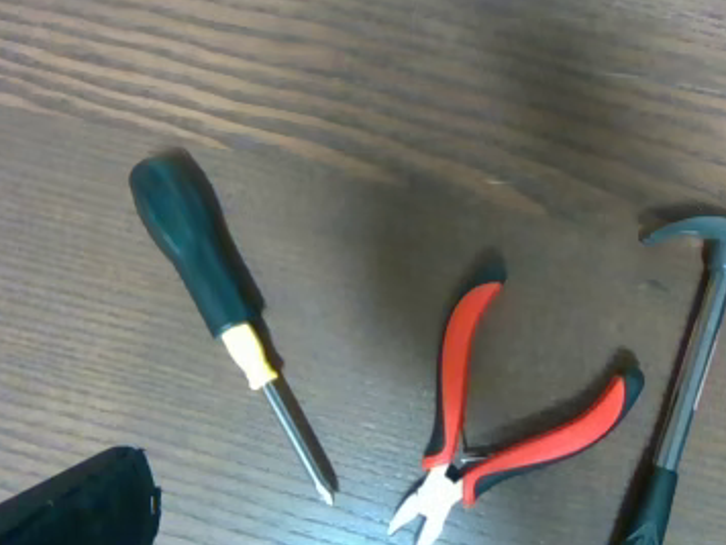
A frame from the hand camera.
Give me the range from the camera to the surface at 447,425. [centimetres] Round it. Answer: 25cm
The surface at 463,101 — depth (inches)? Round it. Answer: 11in
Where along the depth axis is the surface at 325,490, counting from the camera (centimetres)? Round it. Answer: 26cm
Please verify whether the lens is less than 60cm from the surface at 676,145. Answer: yes
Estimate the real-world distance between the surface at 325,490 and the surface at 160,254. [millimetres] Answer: 115mm
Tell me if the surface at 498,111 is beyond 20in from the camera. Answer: no
